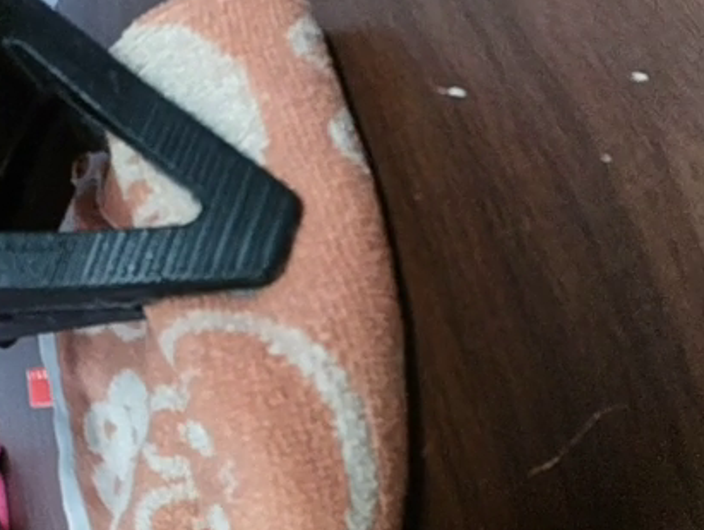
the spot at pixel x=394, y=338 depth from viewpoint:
3.4 in
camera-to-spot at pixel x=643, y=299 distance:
2.7 in
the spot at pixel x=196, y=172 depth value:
3.4 in
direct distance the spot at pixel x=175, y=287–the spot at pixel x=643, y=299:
2.6 in
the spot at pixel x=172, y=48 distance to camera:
3.8 in
